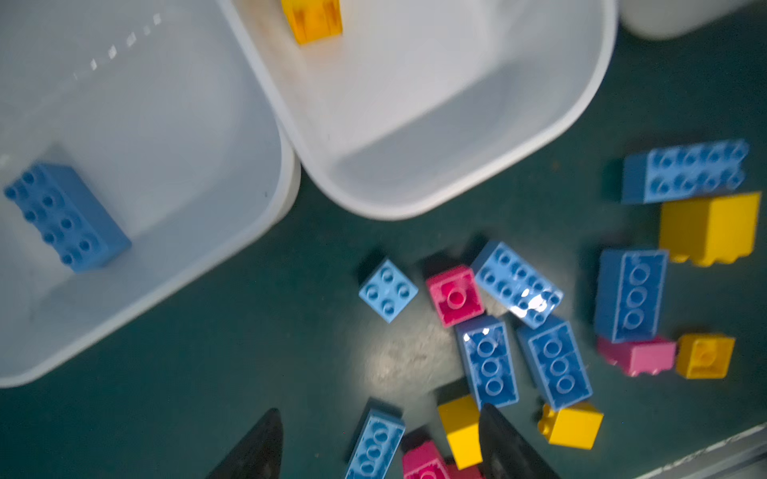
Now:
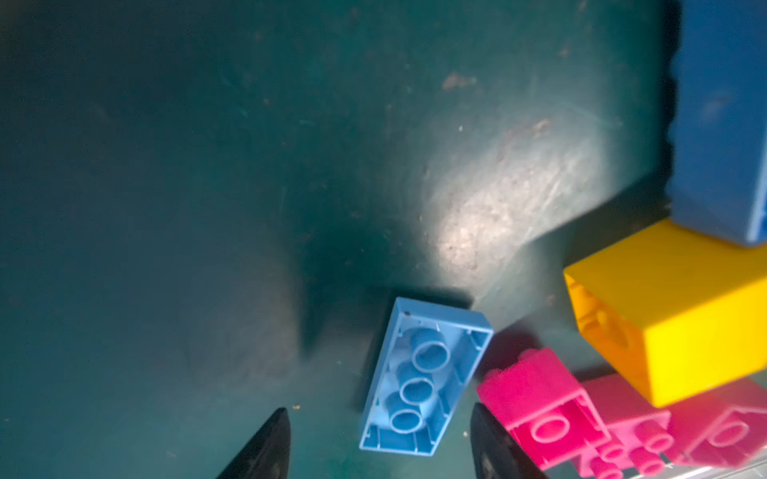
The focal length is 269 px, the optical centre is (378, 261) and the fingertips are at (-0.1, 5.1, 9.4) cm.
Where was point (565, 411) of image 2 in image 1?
[432, 469]
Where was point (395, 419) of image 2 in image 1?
[362, 467]
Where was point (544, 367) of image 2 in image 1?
[429, 448]
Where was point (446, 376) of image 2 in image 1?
[387, 447]
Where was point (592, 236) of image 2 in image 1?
[447, 395]
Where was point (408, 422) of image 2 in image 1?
[369, 469]
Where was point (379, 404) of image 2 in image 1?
[356, 459]
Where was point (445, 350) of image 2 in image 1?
[387, 435]
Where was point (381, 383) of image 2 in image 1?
[358, 448]
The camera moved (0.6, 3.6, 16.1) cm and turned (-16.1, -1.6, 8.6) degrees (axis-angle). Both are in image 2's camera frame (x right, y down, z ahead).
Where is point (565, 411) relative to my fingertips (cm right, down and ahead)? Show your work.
Match in image 1: (432, 469)
Lens distortion: small
With the camera's turn undone = (432, 469) rotated by (16.1, 1.6, -8.6) degrees = (453, 360)
Parallax in x = 453 - 565 = -112 px
Pixels from centre = 453 - 378 = 75 px
Depth = (focal length * move right - pixels from centre * move ahead) / parallax = (269 * 0.6 - 75 * 16.1) / (-112) = (161.4 - 1207.5) / (-112) = -1046.1 / (-112) = 9.3 cm
Right of the camera ~ 6.5 cm
Down from the camera ~ 4.9 cm
From the fingertips = (right, down, depth) - fingertips = (6.5, 4.9, 9.3) - (-0.1, 5.1, 9.4) = (6.6, -0.2, -0.1) cm
Between the fingers? no
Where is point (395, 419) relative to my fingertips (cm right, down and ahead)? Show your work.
Match in image 1: (362, 467)
Lens distortion: small, but non-square pixels can throw off triangulation
Depth by eye ~ 10.7 cm
Right of the camera ~ 0.7 cm
Down from the camera ~ 5.9 cm
From the fingertips = (right, down, depth) - fingertips = (0.7, 5.9, 10.7) - (-0.1, 5.1, 9.4) = (0.8, 0.8, 1.3) cm
Between the fingers? maybe
